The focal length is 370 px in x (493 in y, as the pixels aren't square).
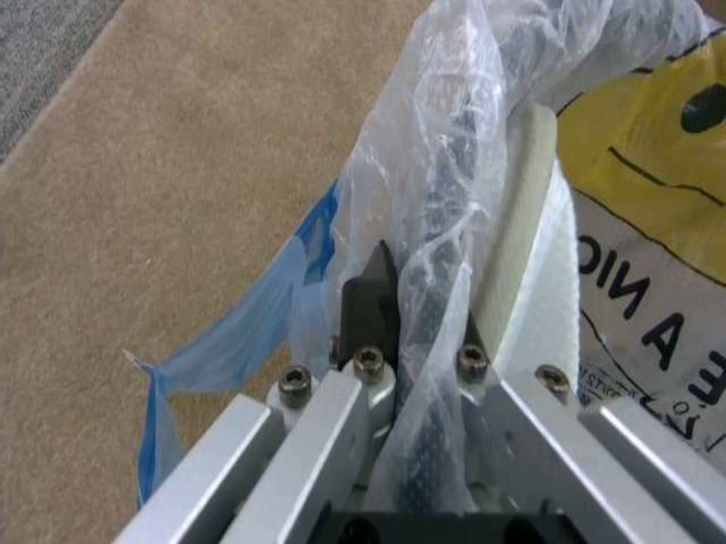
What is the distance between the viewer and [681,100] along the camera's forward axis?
0.15 m

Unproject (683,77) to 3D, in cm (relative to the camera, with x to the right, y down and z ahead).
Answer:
(12.2, -5.8, 14.2)

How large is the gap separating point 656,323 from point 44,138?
54.1 cm

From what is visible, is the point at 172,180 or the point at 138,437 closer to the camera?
the point at 138,437

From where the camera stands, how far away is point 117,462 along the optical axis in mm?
313

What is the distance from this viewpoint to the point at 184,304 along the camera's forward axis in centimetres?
36.9

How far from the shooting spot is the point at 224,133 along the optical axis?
1.465ft

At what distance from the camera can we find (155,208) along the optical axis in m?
0.39

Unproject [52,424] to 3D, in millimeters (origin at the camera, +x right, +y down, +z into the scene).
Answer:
(-263, 93, 309)

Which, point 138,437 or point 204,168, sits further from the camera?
point 204,168

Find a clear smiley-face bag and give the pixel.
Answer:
(649,151)

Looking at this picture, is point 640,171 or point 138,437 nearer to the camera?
point 640,171

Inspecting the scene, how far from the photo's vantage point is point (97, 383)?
327 millimetres

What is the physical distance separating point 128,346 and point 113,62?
271 mm

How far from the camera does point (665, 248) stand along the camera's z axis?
18.4 cm

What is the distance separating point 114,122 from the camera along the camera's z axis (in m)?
0.41

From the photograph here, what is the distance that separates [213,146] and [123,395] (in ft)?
0.74

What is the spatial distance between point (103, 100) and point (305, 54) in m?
0.25
